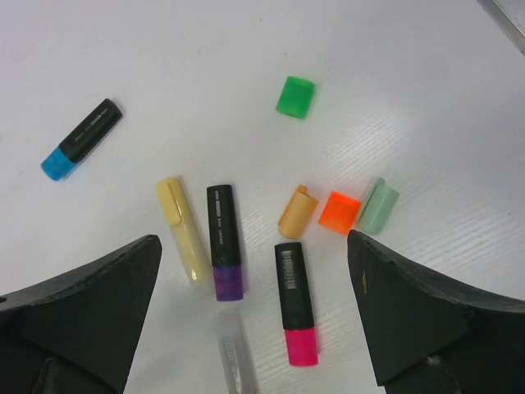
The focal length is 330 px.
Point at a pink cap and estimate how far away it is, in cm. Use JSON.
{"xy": [301, 341], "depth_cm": 27.1}
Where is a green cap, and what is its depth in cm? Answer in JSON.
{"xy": [296, 98], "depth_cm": 27.3}
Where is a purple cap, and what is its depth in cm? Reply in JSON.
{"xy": [228, 286], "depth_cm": 28.9}
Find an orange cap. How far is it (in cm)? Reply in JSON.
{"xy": [341, 208], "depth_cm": 26.4}
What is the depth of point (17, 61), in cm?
36.4
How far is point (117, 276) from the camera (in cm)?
10.7
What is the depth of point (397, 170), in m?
0.264
